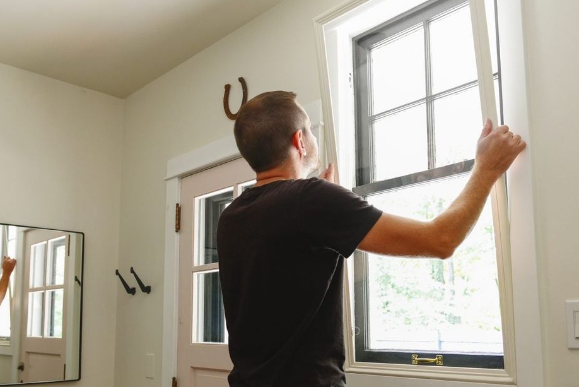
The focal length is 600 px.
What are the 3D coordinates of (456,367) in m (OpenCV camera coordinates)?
(0.46, 0.47, 1.65)

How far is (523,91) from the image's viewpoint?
1548 millimetres

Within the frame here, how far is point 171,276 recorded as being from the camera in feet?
10.1

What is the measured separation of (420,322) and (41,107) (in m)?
2.57

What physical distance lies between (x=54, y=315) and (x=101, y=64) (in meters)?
1.37

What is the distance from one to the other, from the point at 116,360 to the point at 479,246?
251cm

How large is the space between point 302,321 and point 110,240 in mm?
2504

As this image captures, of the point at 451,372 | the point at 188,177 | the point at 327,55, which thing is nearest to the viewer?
the point at 451,372

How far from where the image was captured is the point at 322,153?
2.28 metres

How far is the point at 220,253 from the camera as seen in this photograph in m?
1.52

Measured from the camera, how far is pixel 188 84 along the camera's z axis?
321 cm

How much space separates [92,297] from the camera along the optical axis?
3437 millimetres

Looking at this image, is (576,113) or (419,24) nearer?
(576,113)

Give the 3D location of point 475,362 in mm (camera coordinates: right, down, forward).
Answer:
(496, 450, 1615)

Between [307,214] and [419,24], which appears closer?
[307,214]

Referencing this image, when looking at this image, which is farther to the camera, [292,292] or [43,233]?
[43,233]

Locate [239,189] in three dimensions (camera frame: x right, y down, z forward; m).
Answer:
(-0.22, -0.02, 2.75)

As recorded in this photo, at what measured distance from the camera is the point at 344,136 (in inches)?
79.3

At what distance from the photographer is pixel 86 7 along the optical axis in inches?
107

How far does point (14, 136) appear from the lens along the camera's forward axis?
3.25m

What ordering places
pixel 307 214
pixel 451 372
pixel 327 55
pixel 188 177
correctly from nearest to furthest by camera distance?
pixel 307 214
pixel 451 372
pixel 327 55
pixel 188 177

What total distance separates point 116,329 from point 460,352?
7.83 ft

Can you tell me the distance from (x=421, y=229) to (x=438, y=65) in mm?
653
